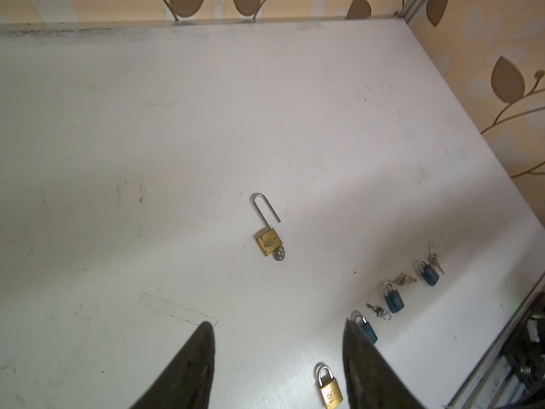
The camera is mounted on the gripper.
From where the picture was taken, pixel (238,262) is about 309 mm away.
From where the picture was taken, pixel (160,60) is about 378 mm away.
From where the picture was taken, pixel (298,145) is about 400 mm away.
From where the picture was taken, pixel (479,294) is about 408 mm away.
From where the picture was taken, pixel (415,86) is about 568 mm away.
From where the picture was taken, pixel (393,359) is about 324 mm away.
